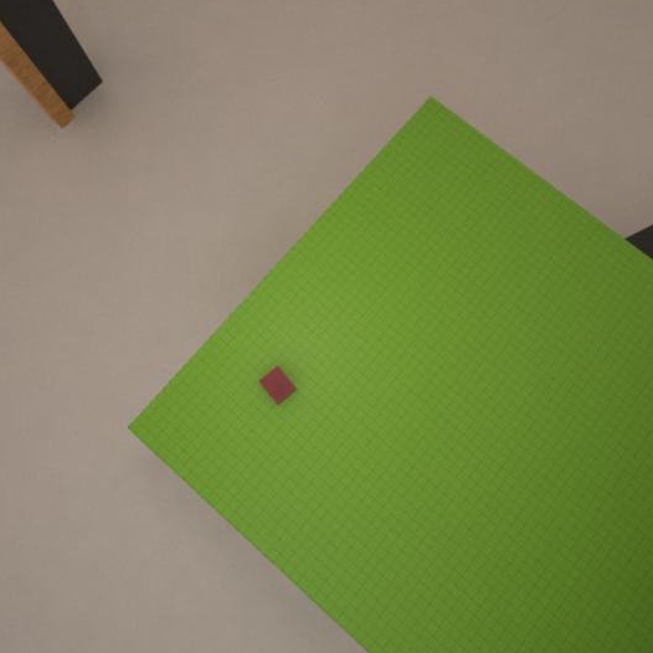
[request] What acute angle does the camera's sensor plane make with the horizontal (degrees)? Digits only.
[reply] 11
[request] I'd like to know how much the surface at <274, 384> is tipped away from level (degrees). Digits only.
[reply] 7
